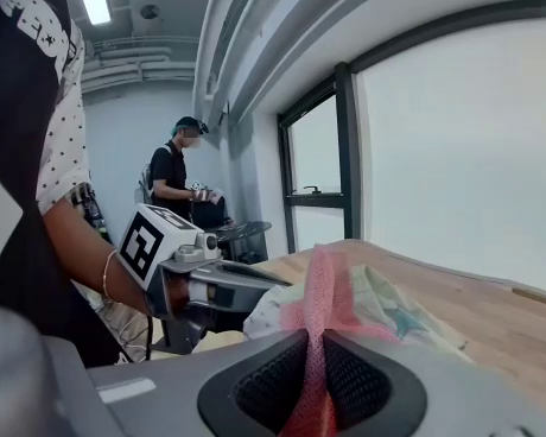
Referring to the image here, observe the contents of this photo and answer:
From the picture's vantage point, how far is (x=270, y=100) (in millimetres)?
1458

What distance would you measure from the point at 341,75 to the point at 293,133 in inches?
30.40

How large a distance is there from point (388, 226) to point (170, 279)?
1080 millimetres

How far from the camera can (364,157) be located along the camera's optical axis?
1.00m

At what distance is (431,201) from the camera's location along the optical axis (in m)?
0.65

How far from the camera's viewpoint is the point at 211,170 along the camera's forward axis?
8.484 ft

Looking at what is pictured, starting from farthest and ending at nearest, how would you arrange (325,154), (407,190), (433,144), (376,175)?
(325,154) → (376,175) → (407,190) → (433,144)

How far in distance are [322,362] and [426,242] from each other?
0.96m

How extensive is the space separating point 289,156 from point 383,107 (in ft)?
3.51

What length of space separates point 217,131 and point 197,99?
0.83 meters

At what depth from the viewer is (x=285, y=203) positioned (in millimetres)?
1899

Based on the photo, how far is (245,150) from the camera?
6.821 ft

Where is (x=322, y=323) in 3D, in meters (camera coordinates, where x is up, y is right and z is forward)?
(-0.062, 0.027, 0.091)

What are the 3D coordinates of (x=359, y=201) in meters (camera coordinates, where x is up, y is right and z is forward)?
(0.120, 0.536, 1.045)

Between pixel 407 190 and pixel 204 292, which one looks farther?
pixel 407 190

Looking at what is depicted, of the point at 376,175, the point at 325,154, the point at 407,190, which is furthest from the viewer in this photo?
the point at 325,154

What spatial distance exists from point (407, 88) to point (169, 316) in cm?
119.7

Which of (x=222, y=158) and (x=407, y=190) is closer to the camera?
(x=407, y=190)

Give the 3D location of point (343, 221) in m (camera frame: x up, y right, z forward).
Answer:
(-0.014, 0.495, 1.198)

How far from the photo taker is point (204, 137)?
8.208 feet

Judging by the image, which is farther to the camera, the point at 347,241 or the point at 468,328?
the point at 347,241

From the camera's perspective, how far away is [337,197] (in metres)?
1.19

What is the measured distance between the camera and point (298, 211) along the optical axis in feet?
5.88
